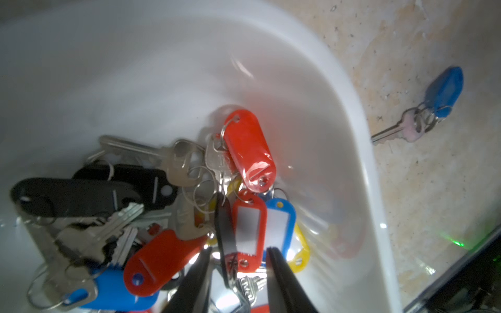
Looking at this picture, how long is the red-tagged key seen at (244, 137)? 47 mm
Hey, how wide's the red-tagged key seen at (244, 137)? 21 mm
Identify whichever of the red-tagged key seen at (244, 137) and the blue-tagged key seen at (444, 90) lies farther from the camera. The blue-tagged key
